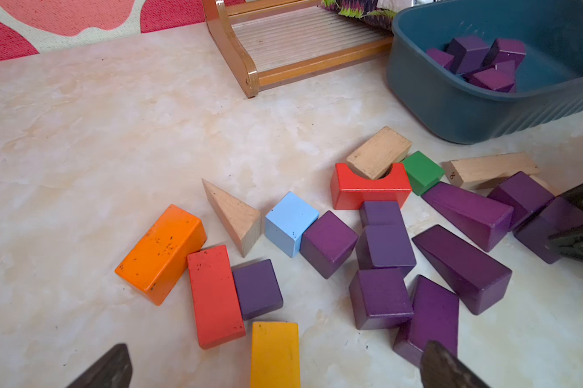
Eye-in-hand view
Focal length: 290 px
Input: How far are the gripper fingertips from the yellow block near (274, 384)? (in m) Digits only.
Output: 0.086
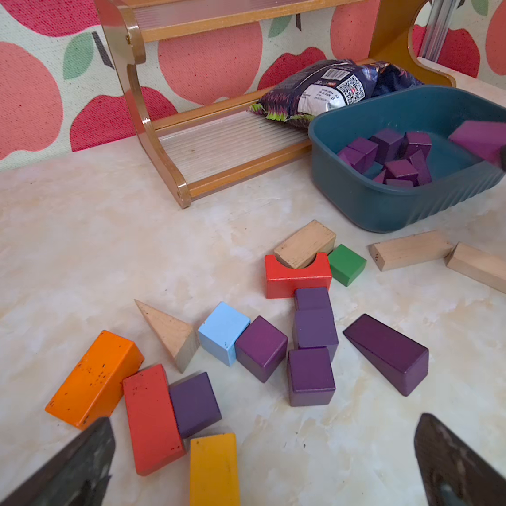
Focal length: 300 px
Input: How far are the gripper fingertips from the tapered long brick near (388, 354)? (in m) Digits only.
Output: 0.165
